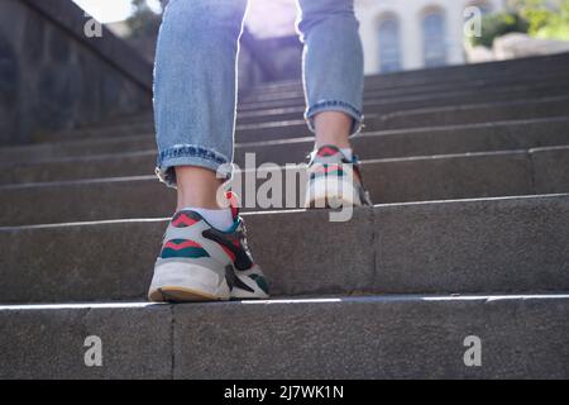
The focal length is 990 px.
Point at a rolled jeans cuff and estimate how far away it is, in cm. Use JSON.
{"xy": [190, 160], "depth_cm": 122.1}
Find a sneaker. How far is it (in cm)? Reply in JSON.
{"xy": [205, 263], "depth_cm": 122.6}
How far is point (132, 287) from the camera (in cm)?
150.8
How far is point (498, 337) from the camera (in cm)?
114.9
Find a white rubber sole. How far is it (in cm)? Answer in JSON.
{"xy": [187, 284], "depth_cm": 121.7}
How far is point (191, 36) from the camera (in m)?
1.251
